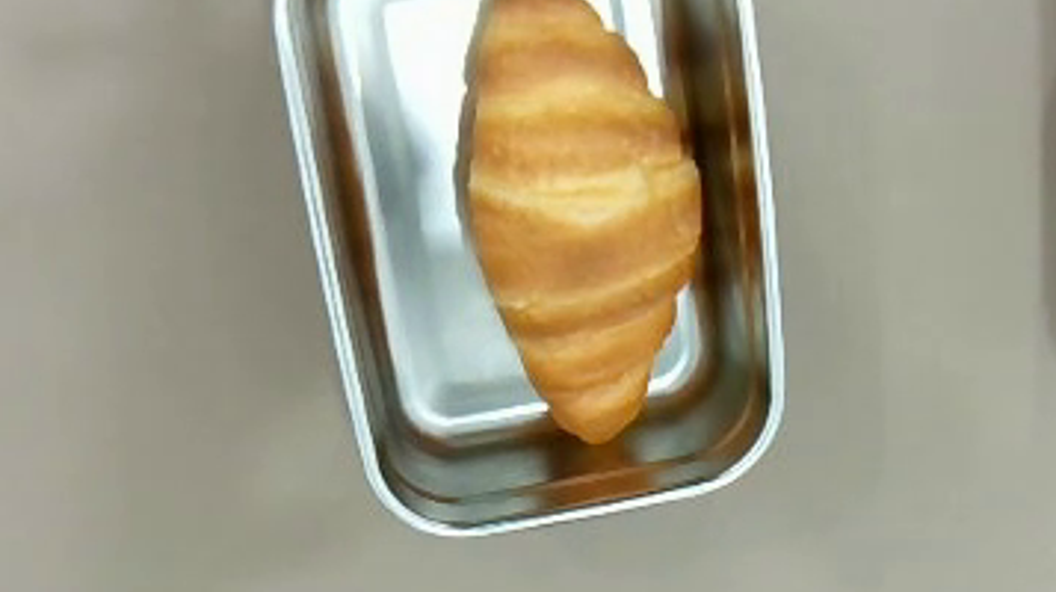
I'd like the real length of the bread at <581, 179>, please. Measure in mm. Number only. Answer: 136
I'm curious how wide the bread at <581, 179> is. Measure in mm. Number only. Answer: 67
